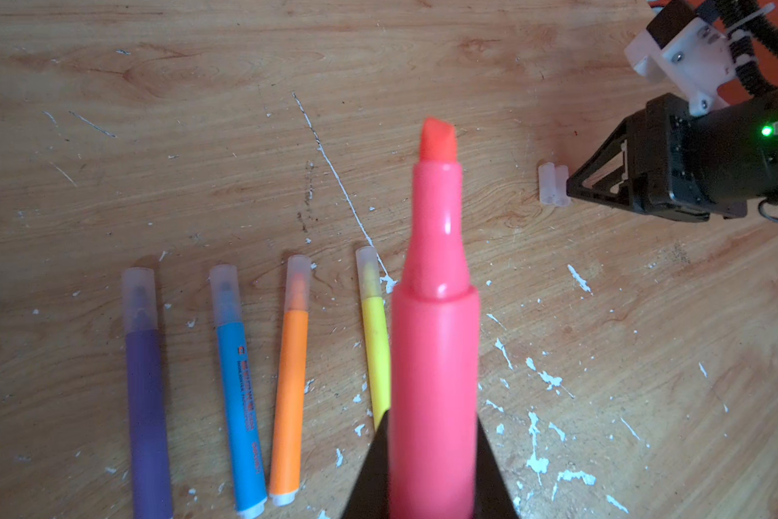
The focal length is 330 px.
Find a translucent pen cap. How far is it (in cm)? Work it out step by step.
Pixel: (138, 276)
Edges: (136, 267), (141, 330)
Size in pixels = √((141 - 136)² + (330 - 267)²) = 63 px
Actual size ≈ 3.6 cm
Depth = focal length × actual size / size in pixels = 330 × 3.6 / 63 = 18.9 cm
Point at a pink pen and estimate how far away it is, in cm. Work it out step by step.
Pixel: (436, 303)
Edges: (392, 331), (478, 333)
Size in pixels = √((478 - 392)² + (333 - 331)²) = 86 px
Actual size ≈ 1.4 cm
Depth = focal length × actual size / size in pixels = 330 × 1.4 / 86 = 5.4 cm
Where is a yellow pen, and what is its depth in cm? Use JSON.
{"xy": [366, 258], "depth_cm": 24.6}
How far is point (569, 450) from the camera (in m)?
0.248
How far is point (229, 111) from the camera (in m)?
0.267
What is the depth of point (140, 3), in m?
0.278
